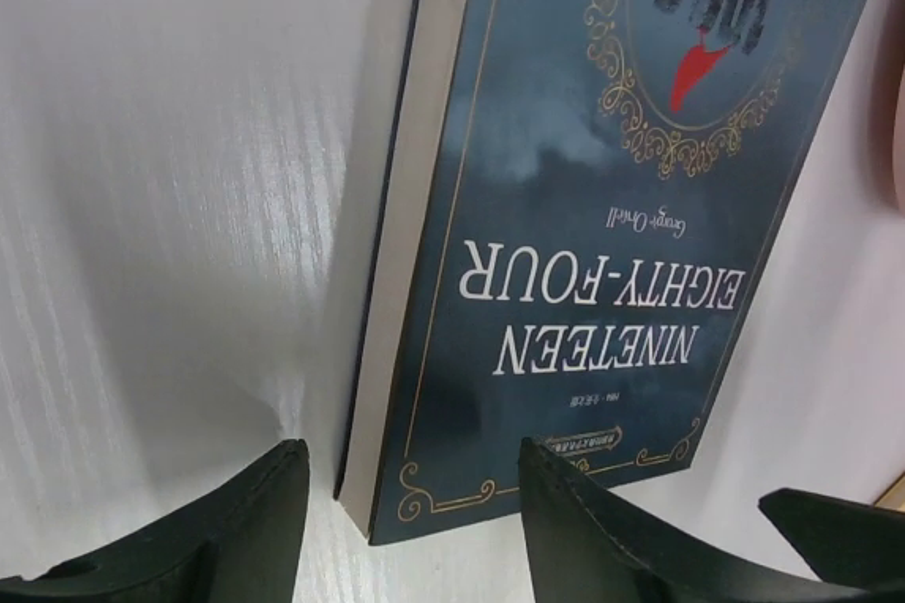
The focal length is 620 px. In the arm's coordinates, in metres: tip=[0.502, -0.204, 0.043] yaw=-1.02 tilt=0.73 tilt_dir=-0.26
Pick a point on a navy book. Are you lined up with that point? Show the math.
Navy book: pixel (600, 150)
Where the gripper would land if lowered vertically: (411, 456)
Error right in the image ~ 0.051 m
Error up in the image ~ 0.068 m
Image right, in the arm's axes = (cos(yaw), sin(yaw)) = (cos(-1.02), sin(-1.02)) = (0.523, -0.852)
Image up, in the arm's axes = (-sin(yaw), cos(yaw)) = (0.852, 0.523)
Move = error right * image right + error up * image up = 0.051 * (0.523, -0.852) + 0.068 * (0.852, 0.523) = (0.085, -0.008) m
Goal = tip + move = (0.502, -0.204) + (0.085, -0.008) = (0.587, -0.212) m
Distance to move = sqrt(0.085**2 + (-0.008)**2) = 0.085 m
Lined up (within 0.02 m)? 0.085 >= 0.02, so no
